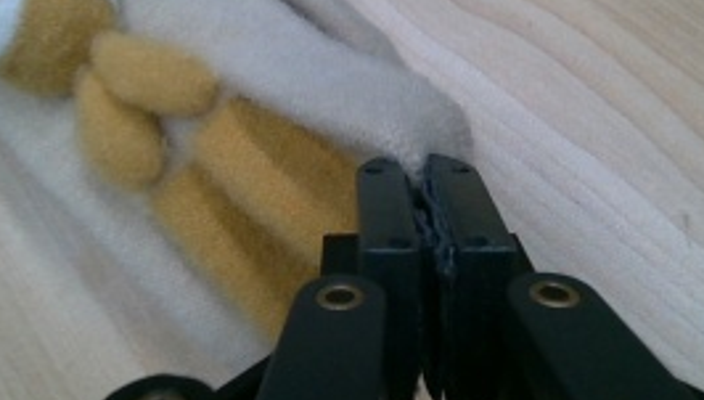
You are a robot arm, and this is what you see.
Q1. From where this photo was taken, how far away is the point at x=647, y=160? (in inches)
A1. 6.6 inches.

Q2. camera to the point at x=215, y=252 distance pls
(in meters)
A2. Approximately 0.137 meters.

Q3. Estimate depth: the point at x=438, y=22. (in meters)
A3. Depth: 0.188 meters.

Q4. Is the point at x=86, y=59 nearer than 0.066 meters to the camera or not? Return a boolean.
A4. false

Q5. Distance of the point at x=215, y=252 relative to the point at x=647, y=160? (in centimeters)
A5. roughly 12.5 centimeters

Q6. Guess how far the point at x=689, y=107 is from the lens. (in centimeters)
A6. 17.1 centimeters.

